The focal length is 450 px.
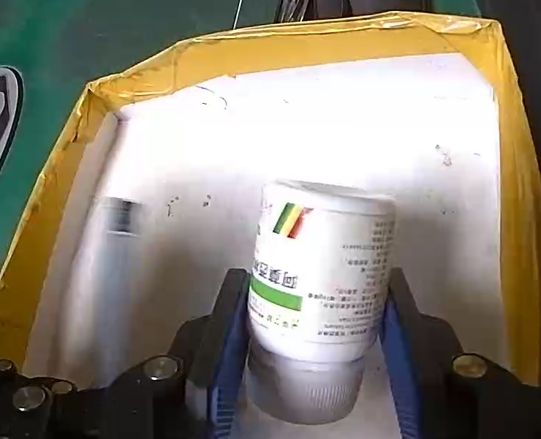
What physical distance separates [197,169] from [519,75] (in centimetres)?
14.2

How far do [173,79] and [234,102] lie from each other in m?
0.03

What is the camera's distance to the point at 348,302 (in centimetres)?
9.9

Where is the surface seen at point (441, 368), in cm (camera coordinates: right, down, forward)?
(3.2, 3.0, 8.0)

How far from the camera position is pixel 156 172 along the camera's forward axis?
7.89 inches

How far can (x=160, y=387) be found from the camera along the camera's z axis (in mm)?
79

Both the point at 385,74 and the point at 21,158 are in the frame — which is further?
the point at 21,158

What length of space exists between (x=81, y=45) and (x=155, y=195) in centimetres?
17.2

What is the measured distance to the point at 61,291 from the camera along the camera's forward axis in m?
0.19

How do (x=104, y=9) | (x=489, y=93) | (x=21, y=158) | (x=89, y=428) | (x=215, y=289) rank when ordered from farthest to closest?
(x=104, y=9) > (x=21, y=158) > (x=215, y=289) > (x=489, y=93) > (x=89, y=428)

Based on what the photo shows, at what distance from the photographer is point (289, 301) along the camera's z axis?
0.10 meters

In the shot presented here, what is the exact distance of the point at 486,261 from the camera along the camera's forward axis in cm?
13.4

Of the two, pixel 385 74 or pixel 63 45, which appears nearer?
pixel 385 74

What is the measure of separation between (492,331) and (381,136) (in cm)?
8.2

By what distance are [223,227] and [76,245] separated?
7.8 centimetres

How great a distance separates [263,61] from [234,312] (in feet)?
0.33

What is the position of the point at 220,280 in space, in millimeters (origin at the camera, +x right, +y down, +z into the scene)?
(-19, 23, 169)

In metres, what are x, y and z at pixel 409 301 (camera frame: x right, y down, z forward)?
(0.033, 0.020, 0.103)

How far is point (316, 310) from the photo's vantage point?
99mm

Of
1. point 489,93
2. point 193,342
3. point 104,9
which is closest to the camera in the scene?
point 193,342

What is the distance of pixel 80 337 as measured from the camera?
0.602 ft

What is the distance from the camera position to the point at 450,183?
14.7 centimetres
